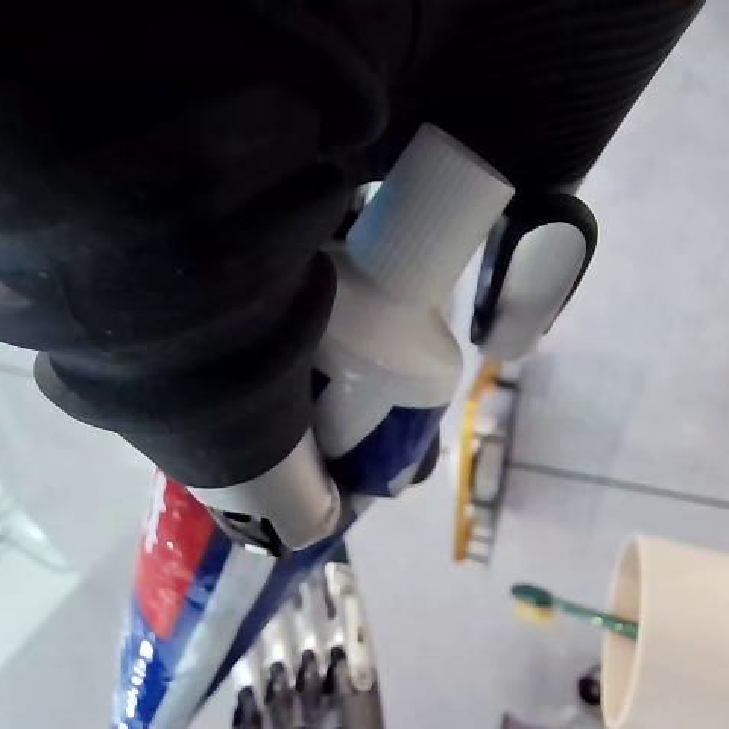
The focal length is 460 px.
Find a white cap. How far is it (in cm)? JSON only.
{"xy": [412, 242], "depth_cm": 8.3}
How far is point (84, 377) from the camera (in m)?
0.061
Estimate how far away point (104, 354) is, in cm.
5.5
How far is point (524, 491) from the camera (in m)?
0.726
